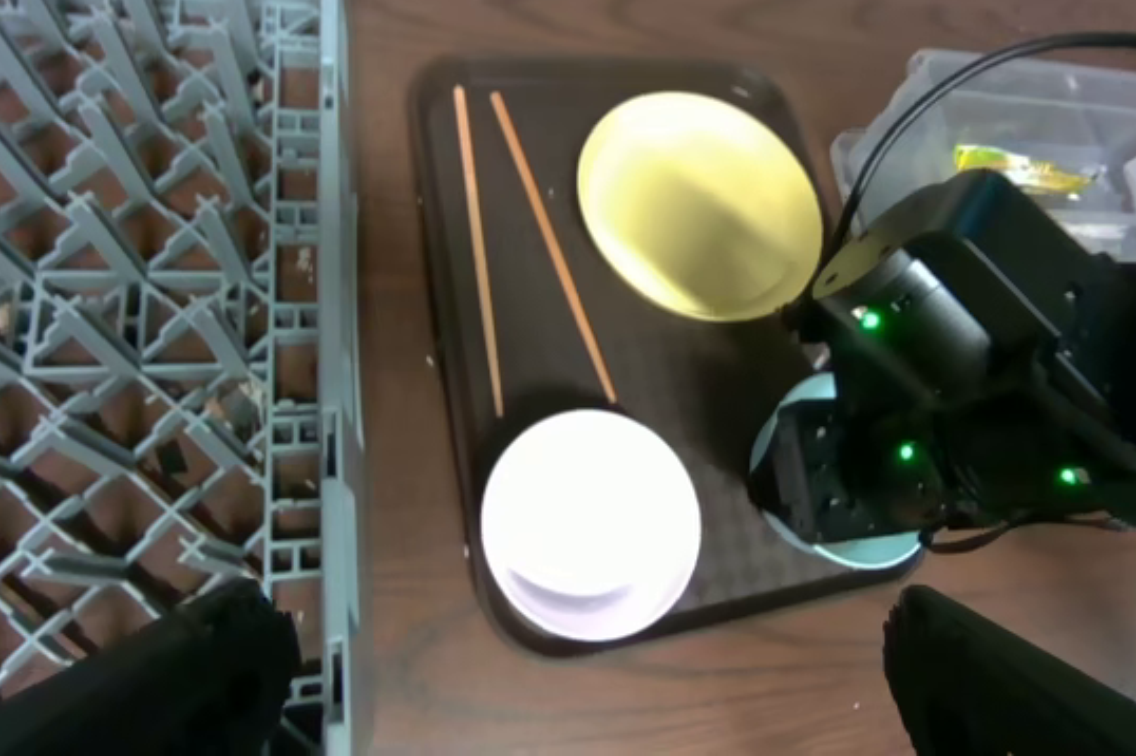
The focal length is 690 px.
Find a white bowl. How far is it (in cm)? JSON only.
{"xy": [592, 520], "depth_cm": 40.5}
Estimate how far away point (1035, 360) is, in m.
0.206
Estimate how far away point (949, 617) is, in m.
0.082
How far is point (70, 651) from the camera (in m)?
0.321
